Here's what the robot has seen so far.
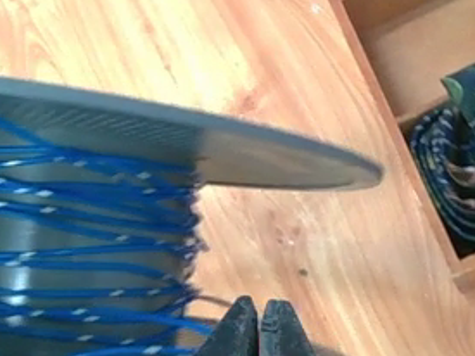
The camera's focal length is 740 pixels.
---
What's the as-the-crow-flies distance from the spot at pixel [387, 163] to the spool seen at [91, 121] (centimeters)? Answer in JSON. {"estimate_cm": 28}
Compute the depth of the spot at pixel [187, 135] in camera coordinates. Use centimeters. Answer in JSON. {"estimate_cm": 18}
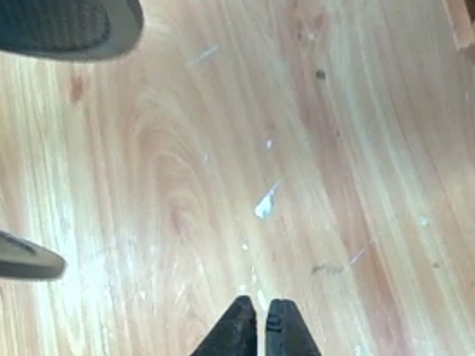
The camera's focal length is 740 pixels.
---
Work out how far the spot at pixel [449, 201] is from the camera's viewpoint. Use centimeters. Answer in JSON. {"estimate_cm": 27}
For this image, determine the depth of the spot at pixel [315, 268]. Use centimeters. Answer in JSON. {"estimate_cm": 31}
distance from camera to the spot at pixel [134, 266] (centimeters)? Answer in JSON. {"estimate_cm": 39}
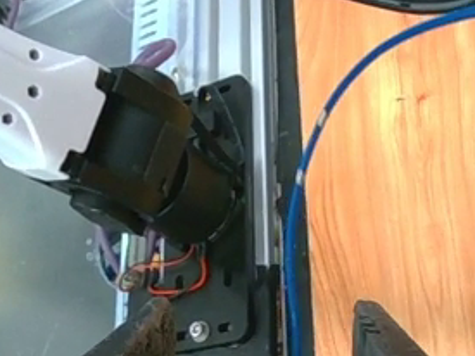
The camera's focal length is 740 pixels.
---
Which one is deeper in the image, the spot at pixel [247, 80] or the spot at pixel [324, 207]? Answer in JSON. {"estimate": "spot at pixel [247, 80]"}
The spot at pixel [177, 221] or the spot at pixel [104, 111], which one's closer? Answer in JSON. {"estimate": "spot at pixel [104, 111]"}
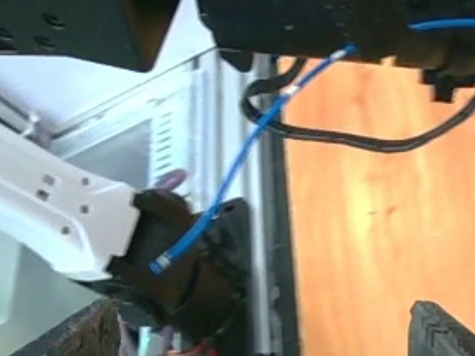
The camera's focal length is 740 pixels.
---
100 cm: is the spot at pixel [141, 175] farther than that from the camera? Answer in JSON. {"estimate": false}
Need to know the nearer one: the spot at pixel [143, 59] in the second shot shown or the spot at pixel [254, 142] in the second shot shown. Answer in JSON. {"estimate": "spot at pixel [254, 142] in the second shot shown"}
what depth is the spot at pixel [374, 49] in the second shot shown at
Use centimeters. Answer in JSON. {"estimate_cm": 31}
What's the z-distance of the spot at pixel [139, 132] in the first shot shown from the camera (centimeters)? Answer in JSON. {"estimate_cm": 18}
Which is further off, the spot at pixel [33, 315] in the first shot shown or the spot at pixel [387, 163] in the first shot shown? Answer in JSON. {"estimate": "spot at pixel [387, 163] in the first shot shown"}
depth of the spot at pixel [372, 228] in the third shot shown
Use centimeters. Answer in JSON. {"estimate_cm": 46}
